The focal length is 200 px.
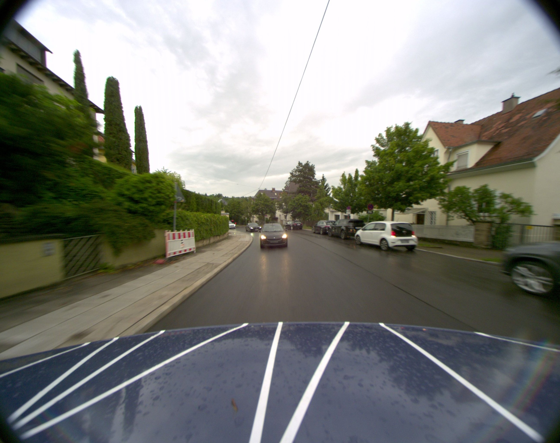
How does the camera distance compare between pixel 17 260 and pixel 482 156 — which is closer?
pixel 17 260

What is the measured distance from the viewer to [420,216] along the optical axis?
60.1 feet

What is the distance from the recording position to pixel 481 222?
1209 cm

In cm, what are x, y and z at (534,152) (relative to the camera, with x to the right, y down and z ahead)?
(1449, -405, 1123)

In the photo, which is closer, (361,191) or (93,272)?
(93,272)

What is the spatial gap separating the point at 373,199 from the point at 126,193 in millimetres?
14579

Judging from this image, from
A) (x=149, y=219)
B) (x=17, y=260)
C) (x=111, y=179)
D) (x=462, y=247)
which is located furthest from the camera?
(x=462, y=247)

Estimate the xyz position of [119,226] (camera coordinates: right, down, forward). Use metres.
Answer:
(-4.68, 0.07, 5.70)

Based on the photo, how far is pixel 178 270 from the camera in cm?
648

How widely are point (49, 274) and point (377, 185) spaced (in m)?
14.4

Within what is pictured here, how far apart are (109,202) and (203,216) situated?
16.8 ft

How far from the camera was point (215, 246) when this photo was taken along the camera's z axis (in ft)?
40.8

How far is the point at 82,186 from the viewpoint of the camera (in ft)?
23.0

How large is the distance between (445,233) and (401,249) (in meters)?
7.19

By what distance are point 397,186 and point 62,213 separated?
14697 millimetres

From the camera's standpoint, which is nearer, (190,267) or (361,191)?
(190,267)

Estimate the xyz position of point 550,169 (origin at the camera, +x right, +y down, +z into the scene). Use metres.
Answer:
(15.21, -3.06, 11.09)

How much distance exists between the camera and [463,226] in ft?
49.1

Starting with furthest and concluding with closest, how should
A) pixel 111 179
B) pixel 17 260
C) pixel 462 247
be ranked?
pixel 462 247
pixel 111 179
pixel 17 260

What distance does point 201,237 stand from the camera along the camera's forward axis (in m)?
11.0

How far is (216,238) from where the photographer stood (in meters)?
14.6

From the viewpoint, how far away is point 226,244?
13.4 meters

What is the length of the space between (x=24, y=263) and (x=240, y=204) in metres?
60.1
